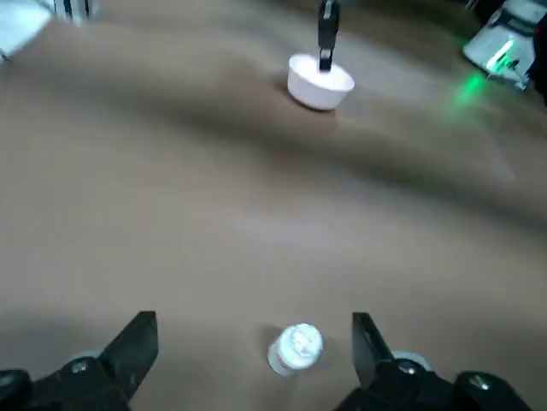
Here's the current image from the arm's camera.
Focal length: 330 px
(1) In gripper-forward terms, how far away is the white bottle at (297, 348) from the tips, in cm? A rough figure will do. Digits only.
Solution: 11
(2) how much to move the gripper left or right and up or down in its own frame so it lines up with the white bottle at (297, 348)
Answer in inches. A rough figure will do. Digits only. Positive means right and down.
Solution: (1, 3)
